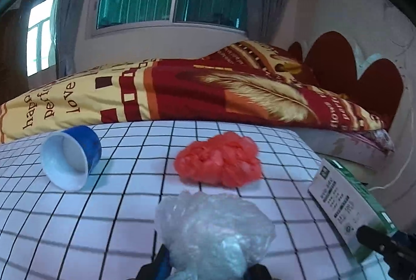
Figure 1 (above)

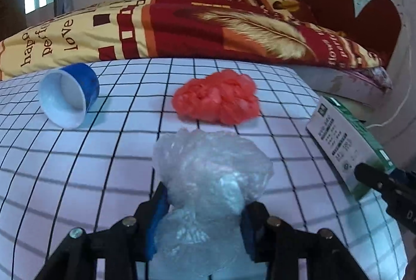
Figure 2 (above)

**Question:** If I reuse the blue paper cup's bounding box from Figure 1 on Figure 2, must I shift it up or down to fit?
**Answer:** Up

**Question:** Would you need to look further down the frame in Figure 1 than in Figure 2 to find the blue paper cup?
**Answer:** Yes

